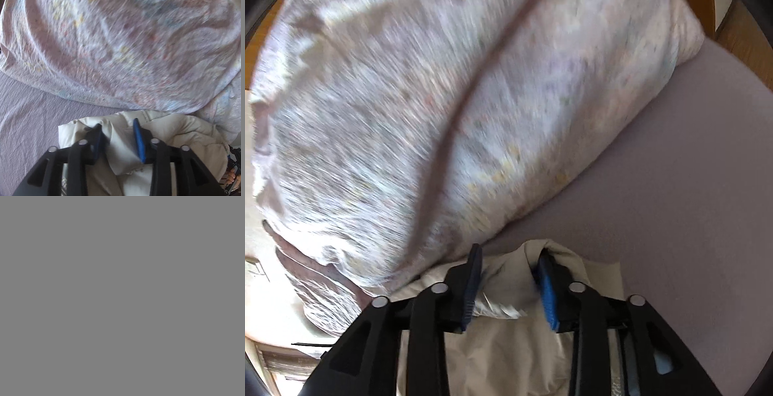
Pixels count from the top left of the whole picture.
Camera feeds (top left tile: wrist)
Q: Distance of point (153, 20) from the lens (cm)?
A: Its depth is about 7.7cm.
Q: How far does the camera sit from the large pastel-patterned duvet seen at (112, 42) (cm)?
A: Close to 9.7cm.
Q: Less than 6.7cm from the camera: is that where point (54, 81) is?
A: no
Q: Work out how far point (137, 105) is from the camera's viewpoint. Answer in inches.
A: It's 7.1in away.
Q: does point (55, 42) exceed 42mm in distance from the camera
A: yes
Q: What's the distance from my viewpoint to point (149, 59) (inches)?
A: 4.2in.
